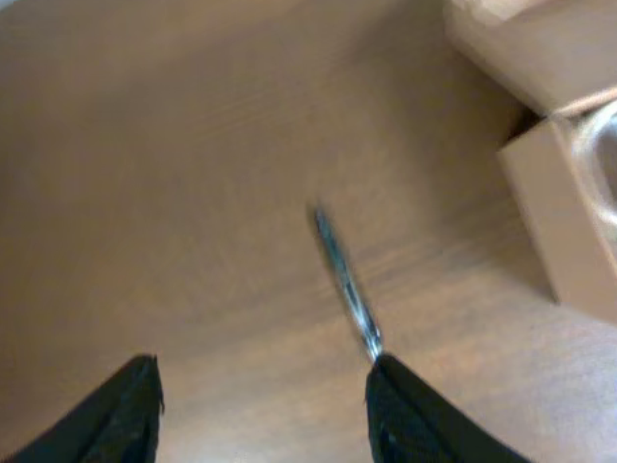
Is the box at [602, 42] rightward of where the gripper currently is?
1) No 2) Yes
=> 2) Yes
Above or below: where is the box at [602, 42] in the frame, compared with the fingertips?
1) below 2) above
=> 2) above
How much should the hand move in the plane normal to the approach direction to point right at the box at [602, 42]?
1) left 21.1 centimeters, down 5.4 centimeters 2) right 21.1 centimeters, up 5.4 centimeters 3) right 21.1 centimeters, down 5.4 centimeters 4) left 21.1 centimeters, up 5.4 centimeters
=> 2) right 21.1 centimeters, up 5.4 centimeters
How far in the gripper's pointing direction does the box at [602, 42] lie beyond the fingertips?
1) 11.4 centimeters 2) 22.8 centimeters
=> 2) 22.8 centimeters
